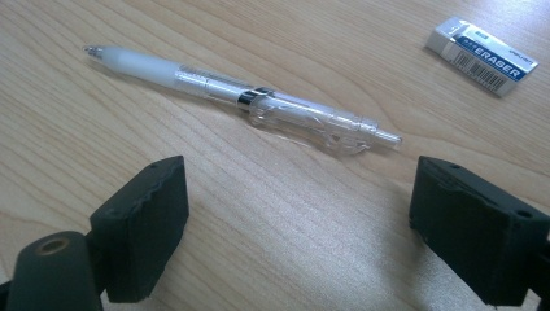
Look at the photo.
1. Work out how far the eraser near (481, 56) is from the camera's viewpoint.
Its depth is about 12.5 cm.
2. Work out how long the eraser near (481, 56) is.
Somewhere around 4.2 cm.
